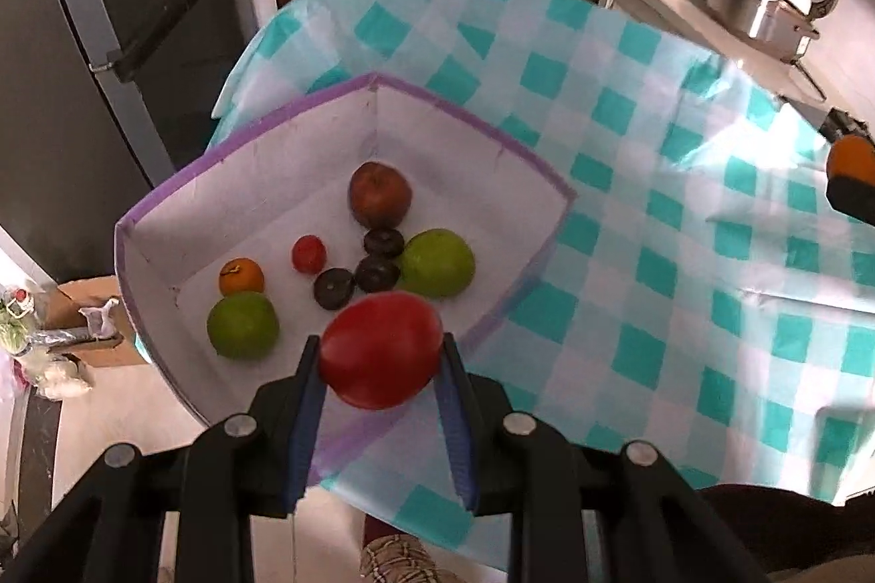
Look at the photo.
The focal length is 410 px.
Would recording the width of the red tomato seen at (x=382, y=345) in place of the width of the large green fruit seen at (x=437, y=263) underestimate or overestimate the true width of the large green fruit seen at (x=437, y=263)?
underestimate
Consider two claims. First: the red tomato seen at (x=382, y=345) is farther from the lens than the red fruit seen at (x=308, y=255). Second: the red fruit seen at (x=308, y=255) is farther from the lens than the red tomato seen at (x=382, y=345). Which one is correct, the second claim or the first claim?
the second claim
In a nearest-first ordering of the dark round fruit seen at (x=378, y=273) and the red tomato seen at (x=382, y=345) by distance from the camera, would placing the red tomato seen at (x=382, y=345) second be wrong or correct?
wrong
